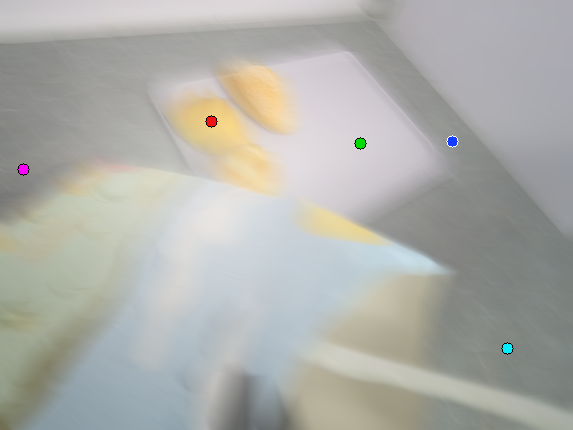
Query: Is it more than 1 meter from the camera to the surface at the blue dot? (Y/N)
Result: N.
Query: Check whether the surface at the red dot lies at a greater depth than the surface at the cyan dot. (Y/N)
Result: N.
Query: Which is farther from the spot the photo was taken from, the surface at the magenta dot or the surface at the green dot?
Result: surface at the green dot
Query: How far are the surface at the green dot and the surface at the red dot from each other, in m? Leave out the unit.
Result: 0.241
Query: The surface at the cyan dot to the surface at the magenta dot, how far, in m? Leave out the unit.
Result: 0.579
